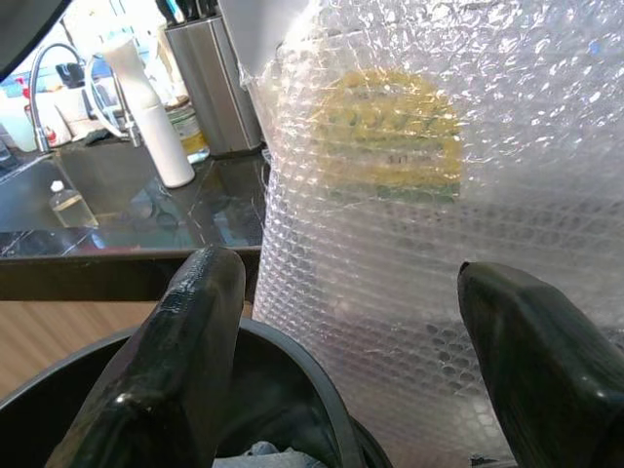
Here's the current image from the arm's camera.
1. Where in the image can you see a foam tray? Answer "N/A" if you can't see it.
N/A
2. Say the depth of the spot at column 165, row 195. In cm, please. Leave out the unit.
67.7
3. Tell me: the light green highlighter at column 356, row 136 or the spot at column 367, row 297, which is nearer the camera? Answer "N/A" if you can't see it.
N/A
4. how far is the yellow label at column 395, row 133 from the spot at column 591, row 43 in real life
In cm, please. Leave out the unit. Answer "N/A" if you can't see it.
7.6
